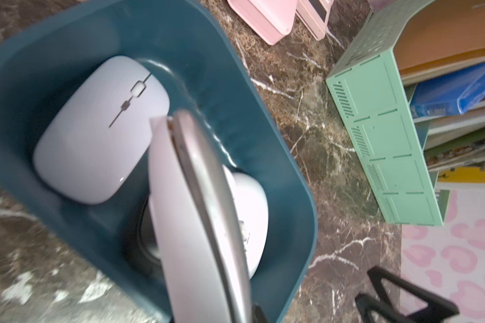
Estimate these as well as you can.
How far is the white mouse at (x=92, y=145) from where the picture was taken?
roughly 149 millimeters
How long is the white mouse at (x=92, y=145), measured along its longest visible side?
roughly 110 millimeters
